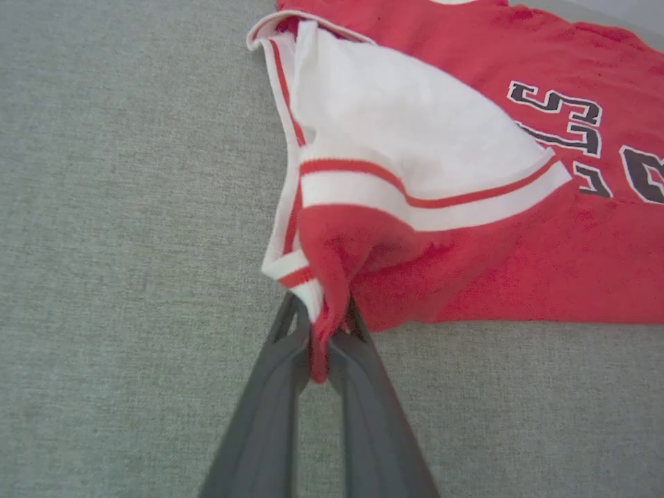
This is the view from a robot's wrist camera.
Q: For this image, is the point at (451, 475) less than 30 cm away from the camera?
A: yes
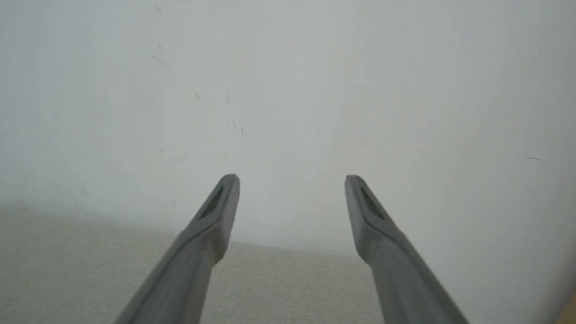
Q: For this image, is the point at (554, 83) less than 100 cm away from the camera?
A: yes
